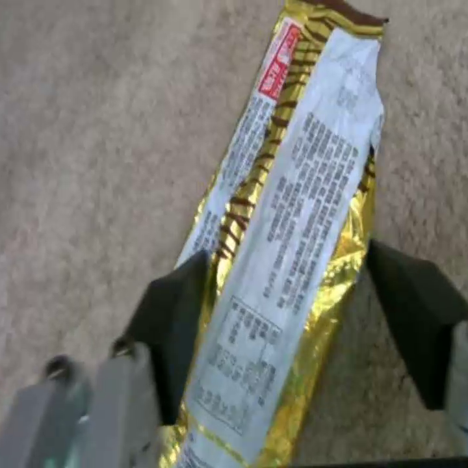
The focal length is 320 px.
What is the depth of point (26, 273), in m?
0.155
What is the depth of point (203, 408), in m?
0.121
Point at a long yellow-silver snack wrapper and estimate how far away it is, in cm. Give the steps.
Pixel: (294, 229)
Edges: (198, 214), (357, 273)
Size in pixels = sqrt((357 - 198)**2 + (273 - 214)**2) = 170 px
Real size ~ 6.8 cm
Distance from the camera = focal length * real size / size in pixels = 320 * 6.8 / 170 = 12.8 cm
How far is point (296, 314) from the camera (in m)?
0.122
